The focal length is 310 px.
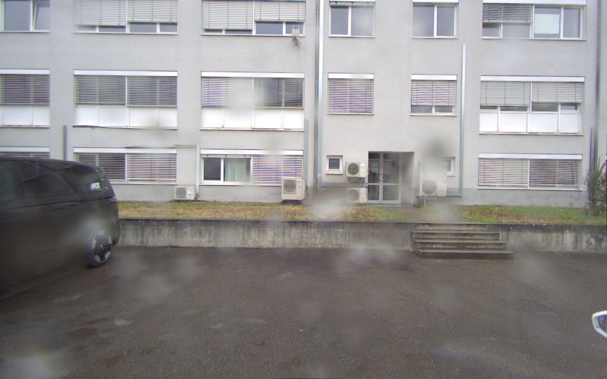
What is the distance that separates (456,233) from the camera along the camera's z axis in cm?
725

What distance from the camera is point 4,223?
13.2ft

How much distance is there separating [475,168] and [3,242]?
14.3 m

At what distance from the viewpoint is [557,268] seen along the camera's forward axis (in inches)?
294

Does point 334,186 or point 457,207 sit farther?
point 334,186

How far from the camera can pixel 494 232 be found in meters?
7.22

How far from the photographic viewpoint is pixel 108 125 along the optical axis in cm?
1285

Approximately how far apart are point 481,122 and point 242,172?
10301 mm

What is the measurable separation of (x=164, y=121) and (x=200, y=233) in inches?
295

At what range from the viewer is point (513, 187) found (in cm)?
1297

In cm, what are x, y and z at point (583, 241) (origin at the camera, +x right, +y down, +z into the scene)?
(672, 117, 754)

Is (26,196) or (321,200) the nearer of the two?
(26,196)

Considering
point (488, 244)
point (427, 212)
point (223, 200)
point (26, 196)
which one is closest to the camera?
point (26, 196)

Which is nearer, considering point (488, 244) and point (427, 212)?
point (488, 244)

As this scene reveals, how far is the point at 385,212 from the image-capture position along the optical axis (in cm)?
872

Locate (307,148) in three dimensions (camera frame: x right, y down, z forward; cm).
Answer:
(8, -173, 1285)

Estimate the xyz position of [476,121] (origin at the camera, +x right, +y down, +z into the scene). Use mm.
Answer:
(7180, -2851, 13065)

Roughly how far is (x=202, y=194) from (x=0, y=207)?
29.3ft

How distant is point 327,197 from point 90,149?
998cm

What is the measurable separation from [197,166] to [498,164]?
41.2 feet

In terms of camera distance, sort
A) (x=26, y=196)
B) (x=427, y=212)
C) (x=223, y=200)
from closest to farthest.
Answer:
1. (x=26, y=196)
2. (x=427, y=212)
3. (x=223, y=200)

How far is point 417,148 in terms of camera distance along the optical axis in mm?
12913

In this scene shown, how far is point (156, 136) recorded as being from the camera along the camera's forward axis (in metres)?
12.8
